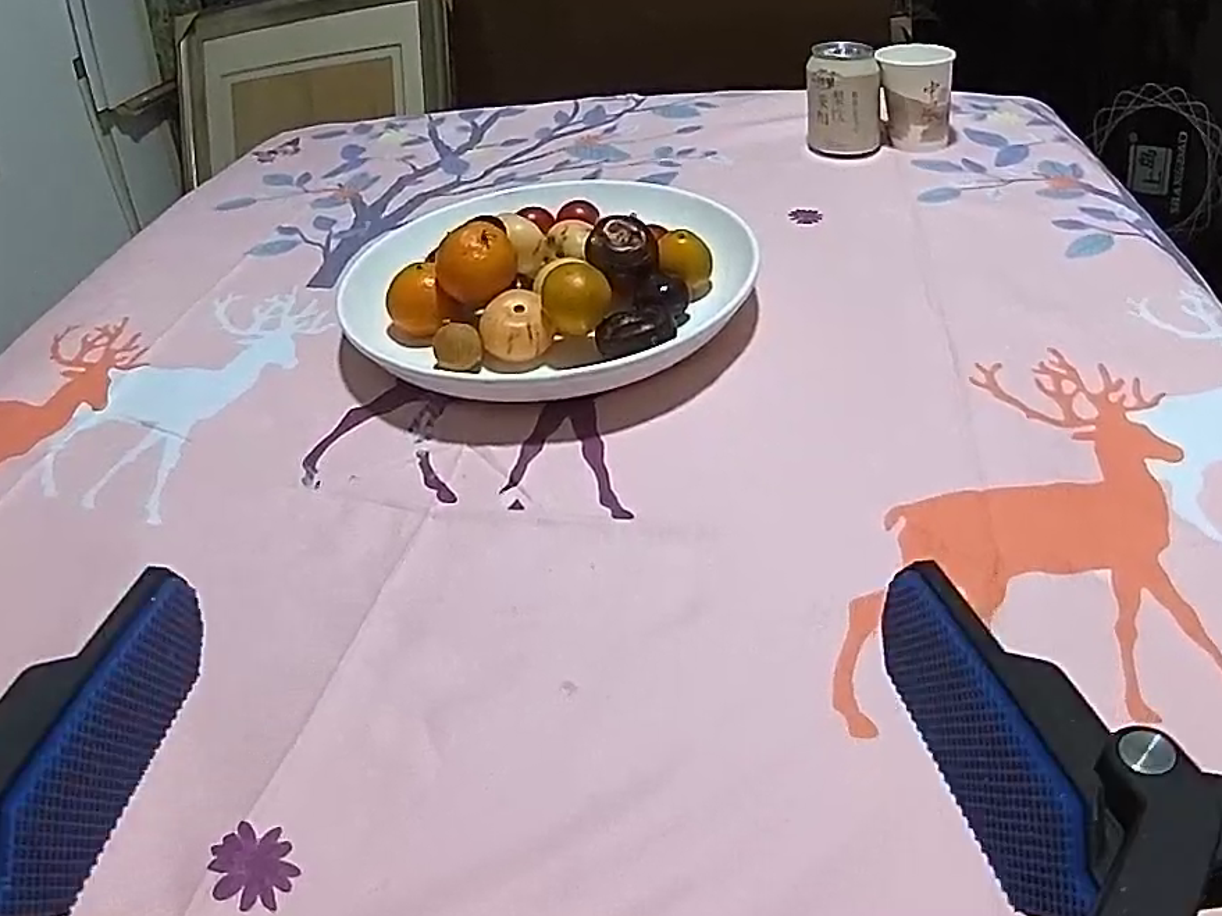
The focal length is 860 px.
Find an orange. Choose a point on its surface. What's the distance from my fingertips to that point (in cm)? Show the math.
Where the fingertips would meet: pixel (552, 569), depth: about 12.9 cm
Orange: pixel (473, 267), depth: about 47.2 cm
Forward = object depth - fingertip depth = 47.2 - 12.9 = 34.3 cm
Right of the fingertips: about -4.1 cm
Down from the fingertips: about -7.3 cm
Straight-line distance = sqrt(forward^2 + right^2 + down^2) = sqrt(34.3^2 + (-4.1)^2 + (-7.3)^2) = 35.3 cm
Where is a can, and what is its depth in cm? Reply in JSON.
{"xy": [844, 72], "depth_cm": 66.1}
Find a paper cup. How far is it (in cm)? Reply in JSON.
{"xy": [914, 72], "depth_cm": 65.0}
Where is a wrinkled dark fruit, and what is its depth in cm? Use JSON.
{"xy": [627, 330], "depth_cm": 44.8}
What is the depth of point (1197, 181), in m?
1.239
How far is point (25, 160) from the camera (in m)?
1.437
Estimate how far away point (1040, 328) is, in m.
0.439
